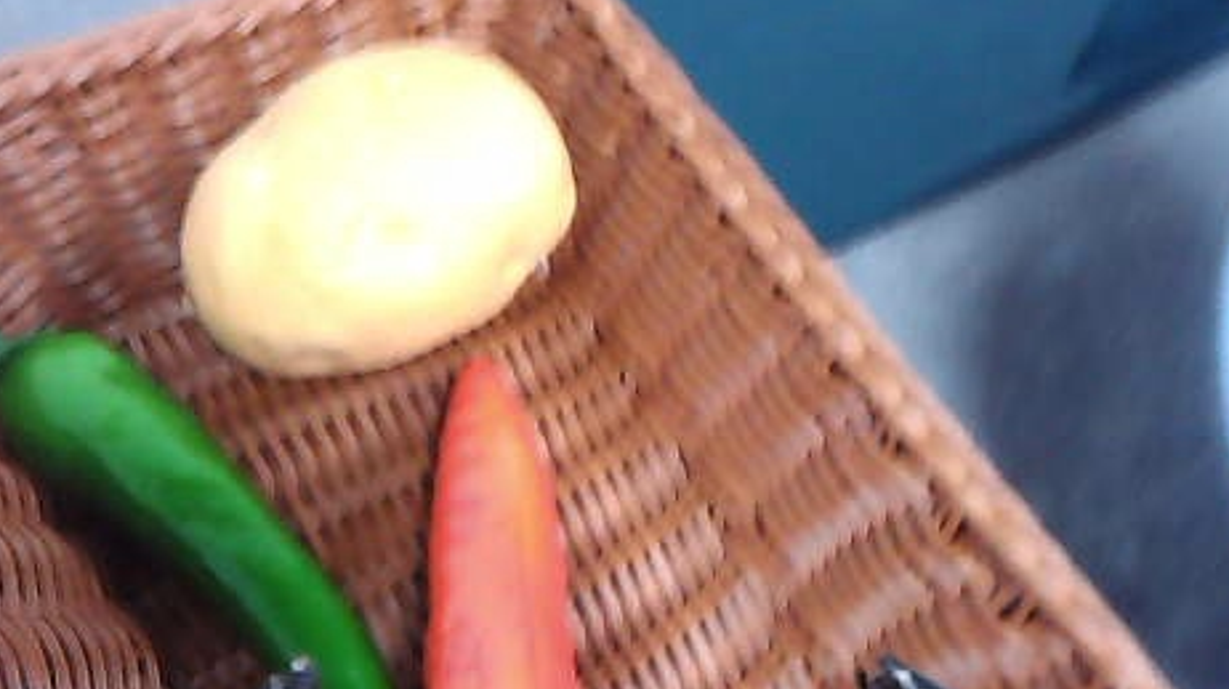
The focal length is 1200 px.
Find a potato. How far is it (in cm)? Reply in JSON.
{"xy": [397, 192], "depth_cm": 25.4}
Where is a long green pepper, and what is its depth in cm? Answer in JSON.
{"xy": [89, 418], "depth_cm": 25.4}
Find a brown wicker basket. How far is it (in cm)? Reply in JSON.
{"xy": [780, 512], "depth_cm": 28.2}
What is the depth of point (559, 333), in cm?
31.4
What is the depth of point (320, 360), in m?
0.271
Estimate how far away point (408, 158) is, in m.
0.256
